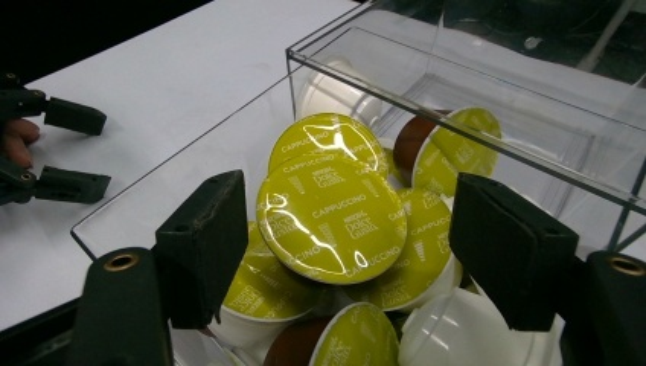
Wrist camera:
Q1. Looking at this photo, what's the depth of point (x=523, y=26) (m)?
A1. From the viewpoint of this photo, point (x=523, y=26) is 0.251 m away.

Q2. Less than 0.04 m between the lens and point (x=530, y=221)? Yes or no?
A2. No.

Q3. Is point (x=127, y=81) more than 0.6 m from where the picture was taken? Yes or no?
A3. No.

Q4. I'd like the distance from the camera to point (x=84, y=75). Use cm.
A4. Along the camera's viewing axis, point (x=84, y=75) is 35.6 cm out.

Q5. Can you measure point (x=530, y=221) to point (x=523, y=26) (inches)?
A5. The distance separating point (x=530, y=221) and point (x=523, y=26) is roughly 9.8 in.

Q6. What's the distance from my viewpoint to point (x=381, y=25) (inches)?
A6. The camera is separated from point (x=381, y=25) by 8.2 in.

